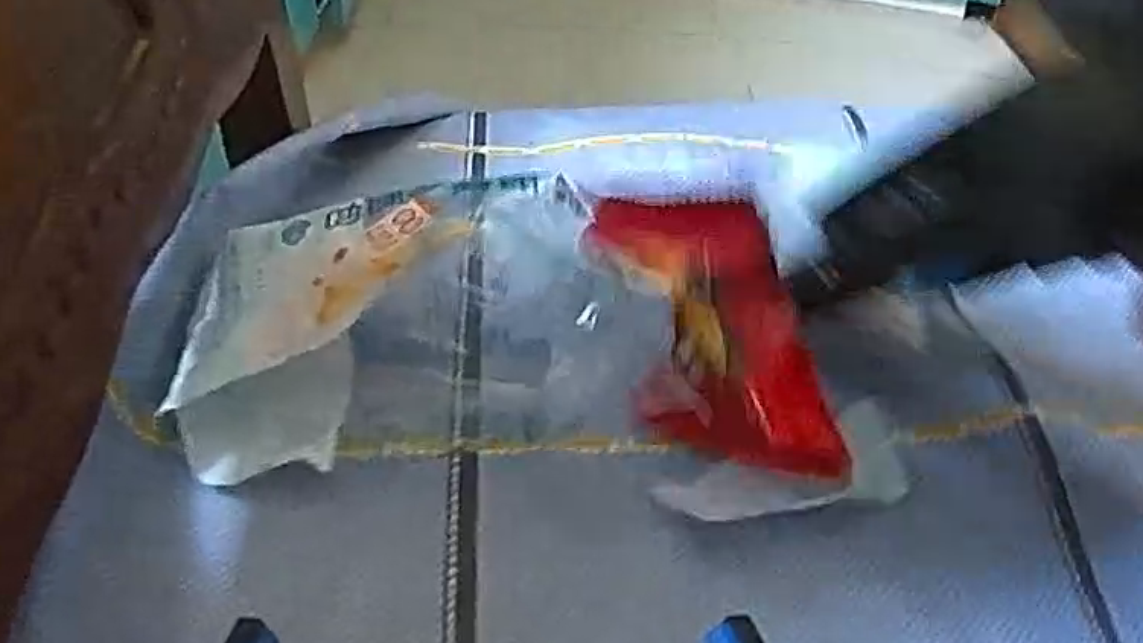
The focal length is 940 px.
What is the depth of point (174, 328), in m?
0.25
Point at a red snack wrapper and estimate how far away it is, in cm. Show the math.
Position in the image: (740, 390)
Edge pixels: (659, 202), (755, 465)
Apparent size = √((755 − 659)² + (465 − 202)²) = 280 px
Real size ≈ 7.3 cm
Distance = focal length × real size ÷ apparent size = 940 × 7.3 ÷ 280 = 24.5 cm
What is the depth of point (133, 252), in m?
0.20
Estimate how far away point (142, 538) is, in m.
0.22
